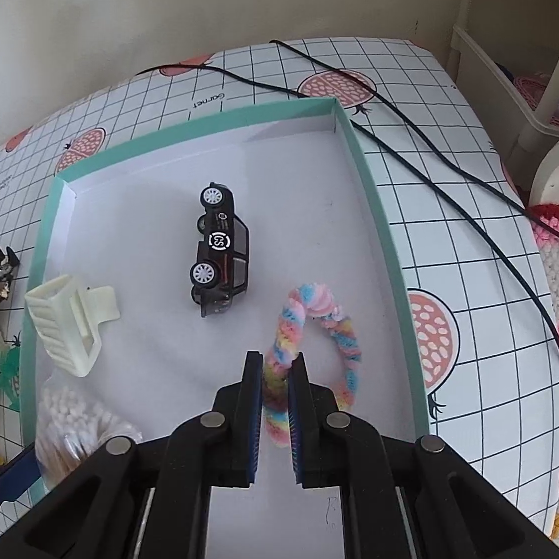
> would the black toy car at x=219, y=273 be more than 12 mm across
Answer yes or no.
yes
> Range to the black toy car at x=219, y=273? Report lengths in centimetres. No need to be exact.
About 14 cm from the camera.
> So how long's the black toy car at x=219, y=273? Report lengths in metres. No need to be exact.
It comes to about 0.07 m.
